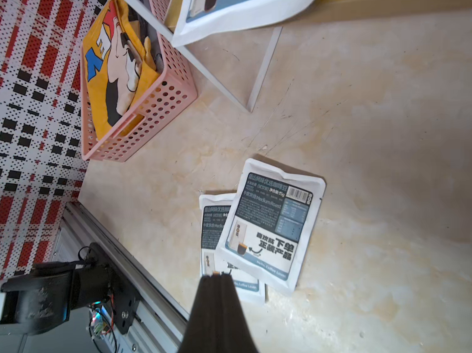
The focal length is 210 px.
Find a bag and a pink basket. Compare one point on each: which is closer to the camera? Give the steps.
Bag: pixel (272, 214), depth: about 24.1 cm
Pink basket: pixel (171, 93), depth: about 34.2 cm
Depths: 24.1 < 34.2
Closer to the camera: bag
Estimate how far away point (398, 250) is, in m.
0.186
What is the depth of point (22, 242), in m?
0.563
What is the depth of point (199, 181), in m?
0.338
